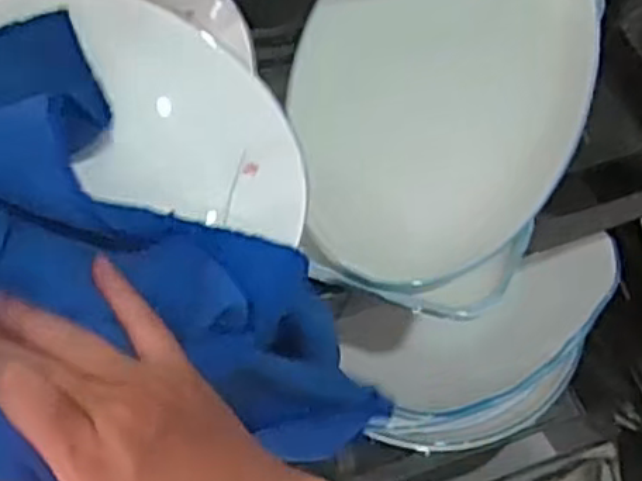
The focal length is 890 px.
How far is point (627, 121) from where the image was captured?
660mm

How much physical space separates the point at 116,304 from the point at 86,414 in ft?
0.208

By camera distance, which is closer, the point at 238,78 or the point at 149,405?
the point at 149,405

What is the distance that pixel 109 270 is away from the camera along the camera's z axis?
40.9 cm

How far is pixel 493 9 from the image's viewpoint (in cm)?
63.5

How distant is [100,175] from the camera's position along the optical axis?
47.4 centimetres

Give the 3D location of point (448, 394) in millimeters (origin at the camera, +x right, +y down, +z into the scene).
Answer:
(115, 141, 806)

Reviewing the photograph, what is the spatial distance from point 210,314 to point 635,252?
735 millimetres

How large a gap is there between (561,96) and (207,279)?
0.317m

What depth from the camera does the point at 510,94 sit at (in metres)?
0.627

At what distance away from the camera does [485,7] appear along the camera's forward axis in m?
0.636

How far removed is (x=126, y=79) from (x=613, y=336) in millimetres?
1144

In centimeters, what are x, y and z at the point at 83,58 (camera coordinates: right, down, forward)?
(-12.6, -9.6, 47.2)

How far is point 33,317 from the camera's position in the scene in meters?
0.389

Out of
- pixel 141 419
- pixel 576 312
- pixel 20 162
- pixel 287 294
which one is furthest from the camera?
pixel 576 312

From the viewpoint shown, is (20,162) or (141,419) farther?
(20,162)

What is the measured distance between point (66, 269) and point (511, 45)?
0.369 meters

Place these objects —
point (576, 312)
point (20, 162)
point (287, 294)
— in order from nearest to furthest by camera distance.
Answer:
point (20, 162) < point (287, 294) < point (576, 312)

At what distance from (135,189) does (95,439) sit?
0.552ft

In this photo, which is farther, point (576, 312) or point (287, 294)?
point (576, 312)

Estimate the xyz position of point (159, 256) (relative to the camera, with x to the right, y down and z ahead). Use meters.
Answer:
(-0.077, 0.008, 0.420)

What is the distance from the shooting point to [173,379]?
0.383 metres

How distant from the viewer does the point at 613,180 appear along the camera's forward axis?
1.037 m
